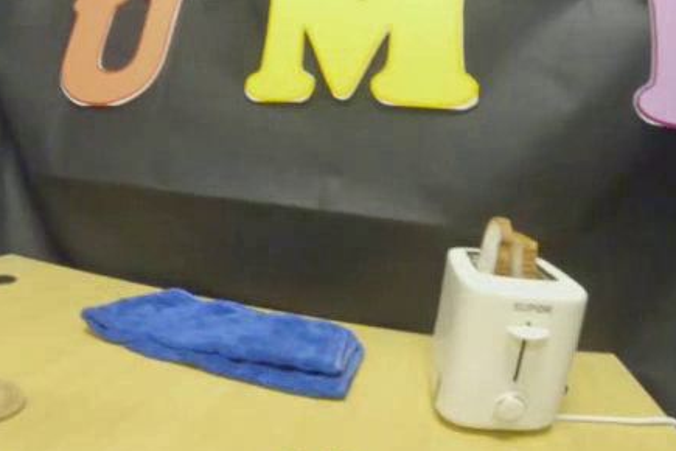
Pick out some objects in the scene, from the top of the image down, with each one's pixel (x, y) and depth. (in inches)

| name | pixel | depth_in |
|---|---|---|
| white toaster | [504, 347] | 15.9 |
| blue towel | [292, 353] | 21.2 |

